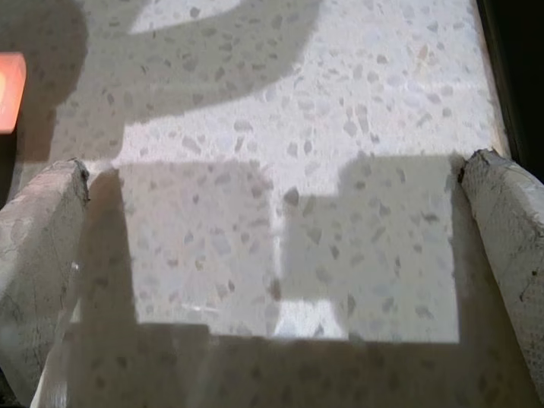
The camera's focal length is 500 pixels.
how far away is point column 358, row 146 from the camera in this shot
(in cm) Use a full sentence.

Point column 358, row 146 is at a depth of 14.2 cm.

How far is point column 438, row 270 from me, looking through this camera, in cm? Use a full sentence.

In this image, the depth of point column 438, row 270 is roughly 12.9 cm.

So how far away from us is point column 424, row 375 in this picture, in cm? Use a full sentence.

The depth of point column 424, row 375 is 12.0 cm.

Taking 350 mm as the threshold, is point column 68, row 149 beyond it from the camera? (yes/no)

No.

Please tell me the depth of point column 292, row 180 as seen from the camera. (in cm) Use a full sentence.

Point column 292, row 180 is at a depth of 13.9 cm.

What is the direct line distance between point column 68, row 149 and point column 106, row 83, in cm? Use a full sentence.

The estimated distance from point column 106, row 83 to point column 68, row 149 is 2.5 cm.

